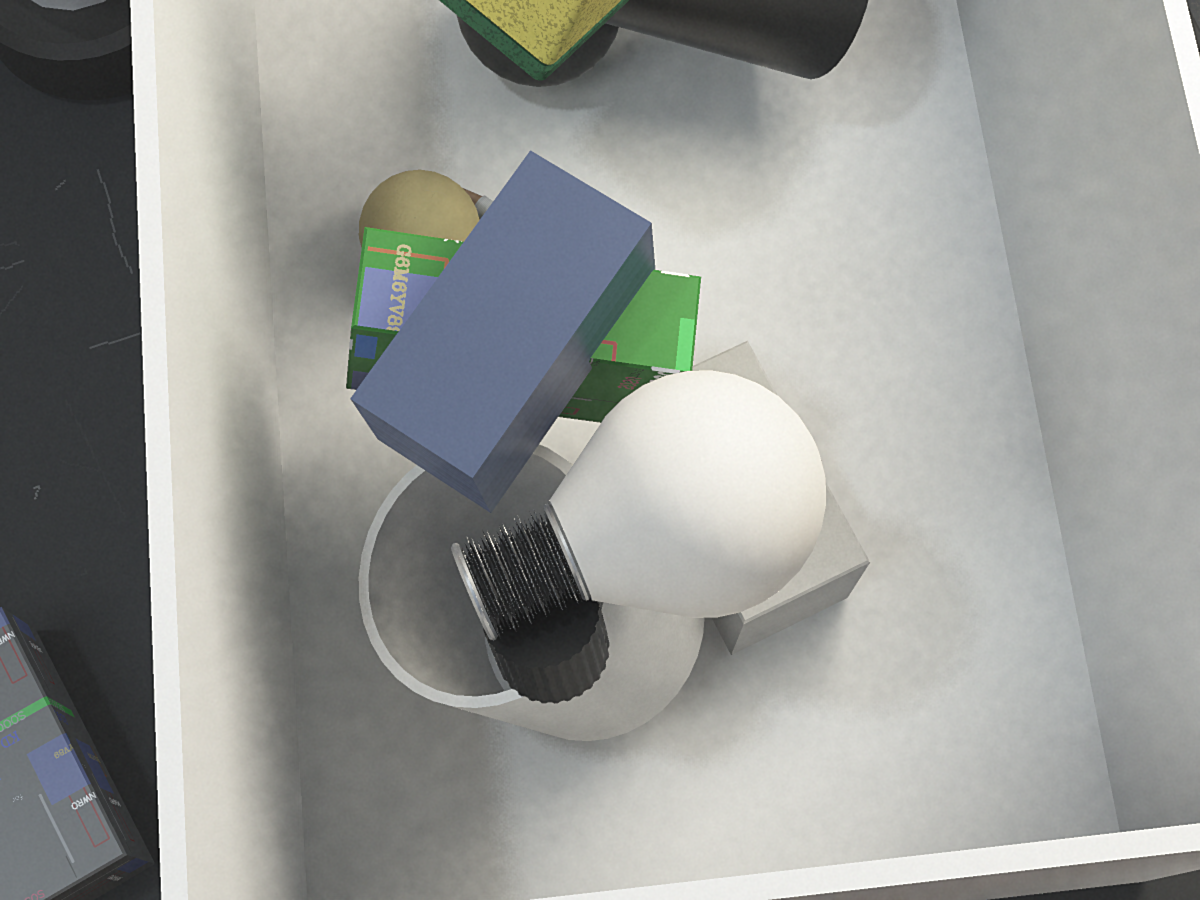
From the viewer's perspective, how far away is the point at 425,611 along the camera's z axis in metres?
0.507

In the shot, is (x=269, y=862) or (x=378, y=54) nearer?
(x=269, y=862)

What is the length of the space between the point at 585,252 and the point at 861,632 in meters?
0.190

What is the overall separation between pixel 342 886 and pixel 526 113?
0.267 metres

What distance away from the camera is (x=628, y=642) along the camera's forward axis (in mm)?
472

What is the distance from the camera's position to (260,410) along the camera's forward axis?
1.763ft

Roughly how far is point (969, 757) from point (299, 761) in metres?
0.208

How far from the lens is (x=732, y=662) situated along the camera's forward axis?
55.2 cm

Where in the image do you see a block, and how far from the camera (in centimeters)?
(507, 331), 41.9 centimeters

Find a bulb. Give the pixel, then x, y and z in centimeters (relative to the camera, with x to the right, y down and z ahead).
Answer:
(666,509), at (1.5, 1.3, 39.2)

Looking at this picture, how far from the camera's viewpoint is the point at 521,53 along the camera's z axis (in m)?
0.471

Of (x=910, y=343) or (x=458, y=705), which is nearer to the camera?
(x=458, y=705)

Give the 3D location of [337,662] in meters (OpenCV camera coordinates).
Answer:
(-0.083, 0.067, 0.551)

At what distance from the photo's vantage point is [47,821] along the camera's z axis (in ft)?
1.652

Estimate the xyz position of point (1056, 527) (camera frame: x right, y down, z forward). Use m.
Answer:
(0.148, 0.025, 0.566)

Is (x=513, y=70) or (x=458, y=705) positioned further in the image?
(x=513, y=70)

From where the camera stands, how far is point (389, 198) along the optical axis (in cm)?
55.8

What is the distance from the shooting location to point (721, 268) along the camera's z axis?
593 mm

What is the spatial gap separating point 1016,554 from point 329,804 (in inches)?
9.11
